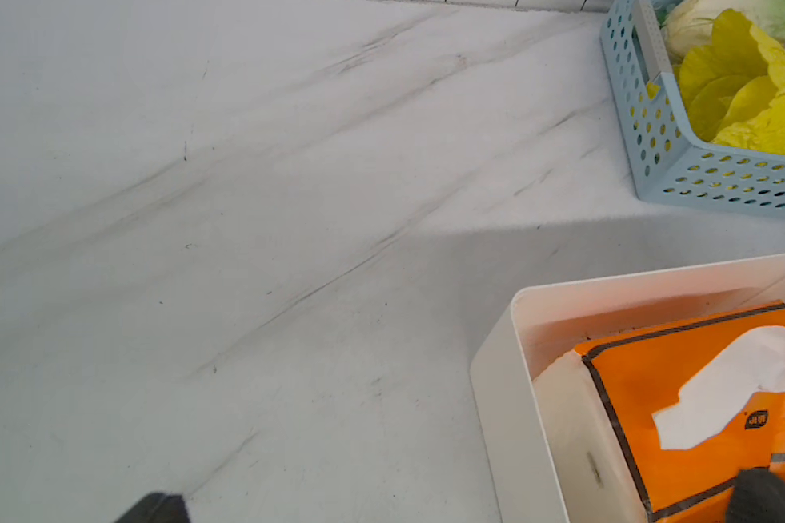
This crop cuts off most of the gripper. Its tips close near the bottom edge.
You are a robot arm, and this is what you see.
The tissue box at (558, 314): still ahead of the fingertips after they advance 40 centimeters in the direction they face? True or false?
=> false
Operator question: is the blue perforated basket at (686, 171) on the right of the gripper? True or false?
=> true
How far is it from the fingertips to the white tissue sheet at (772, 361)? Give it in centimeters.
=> about 25.8 centimeters
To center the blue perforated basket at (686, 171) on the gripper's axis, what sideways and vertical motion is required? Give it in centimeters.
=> 19.1 centimeters to the right and 7.1 centimeters down
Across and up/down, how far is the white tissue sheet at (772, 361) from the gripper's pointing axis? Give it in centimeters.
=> 17.8 centimeters to the right and 10.6 centimeters down
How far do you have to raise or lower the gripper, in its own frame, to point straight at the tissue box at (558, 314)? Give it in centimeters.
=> 10.7 centimeters down
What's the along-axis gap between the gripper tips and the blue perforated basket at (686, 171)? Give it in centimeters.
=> about 30.5 centimeters
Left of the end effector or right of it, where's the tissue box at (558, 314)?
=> right
